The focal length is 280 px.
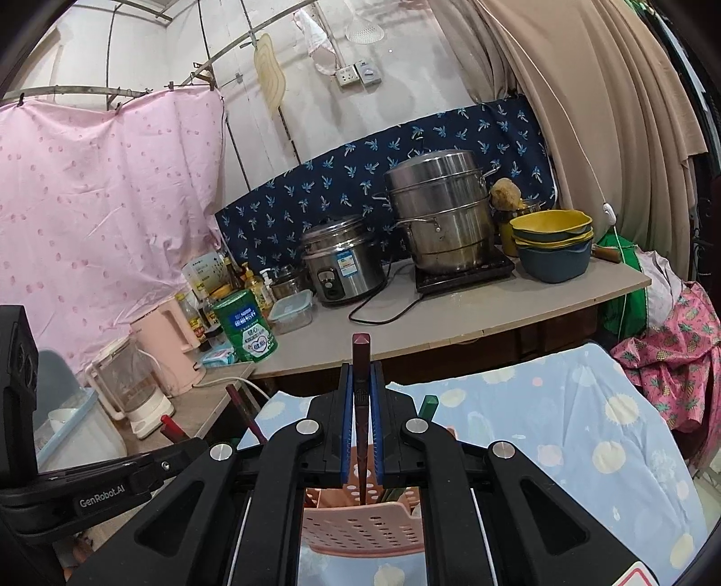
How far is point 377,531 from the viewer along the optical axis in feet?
0.604

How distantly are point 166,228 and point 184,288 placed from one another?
26.0 centimetres

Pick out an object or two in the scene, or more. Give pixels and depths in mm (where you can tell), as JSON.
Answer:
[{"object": "holder", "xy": [361, 528], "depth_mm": 181}, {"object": "green chopstick", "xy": [427, 406], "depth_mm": 131}, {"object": "dark red chopstick", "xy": [361, 361]}]

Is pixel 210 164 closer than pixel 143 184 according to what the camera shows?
No

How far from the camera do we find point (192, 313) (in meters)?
0.941

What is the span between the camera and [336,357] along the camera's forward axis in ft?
2.064

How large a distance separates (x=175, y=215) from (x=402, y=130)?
0.946 m

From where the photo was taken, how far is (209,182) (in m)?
1.048

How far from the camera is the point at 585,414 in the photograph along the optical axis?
10.81 inches

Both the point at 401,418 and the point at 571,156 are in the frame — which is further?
the point at 571,156

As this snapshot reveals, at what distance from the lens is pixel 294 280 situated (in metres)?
1.063

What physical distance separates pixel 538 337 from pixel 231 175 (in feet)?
4.653

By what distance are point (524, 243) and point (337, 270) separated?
537 mm

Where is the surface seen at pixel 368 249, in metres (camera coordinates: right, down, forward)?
(0.019, -0.171, 0.881)

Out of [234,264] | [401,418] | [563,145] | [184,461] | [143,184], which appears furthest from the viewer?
[234,264]

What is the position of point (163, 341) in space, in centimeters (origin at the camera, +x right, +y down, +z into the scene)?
(-51.6, 9.9, 58.9)

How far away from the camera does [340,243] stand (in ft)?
2.747

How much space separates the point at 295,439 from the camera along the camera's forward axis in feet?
0.234
